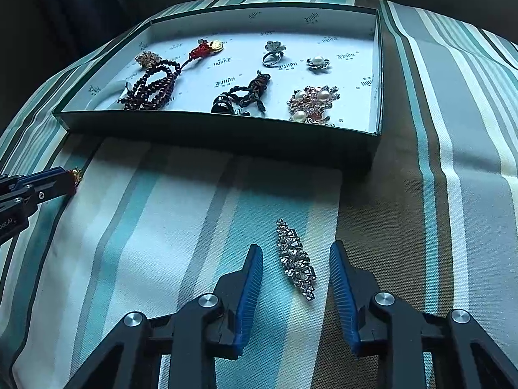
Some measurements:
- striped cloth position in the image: <503, 201>
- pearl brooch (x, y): <315, 102>
